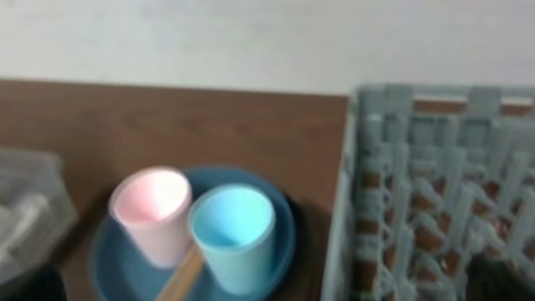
To guide a person at the camera from the light-blue cup at [233, 209] to the pink cup at [150, 202], do I say go right or left?
left
If the next step is grabbing the pink cup at [150, 202], which way, left or right in the camera image, should the gripper head?
left
Turned upside down by a half turn, would the image show the dark-blue plate at [127, 282] in its left half?
no
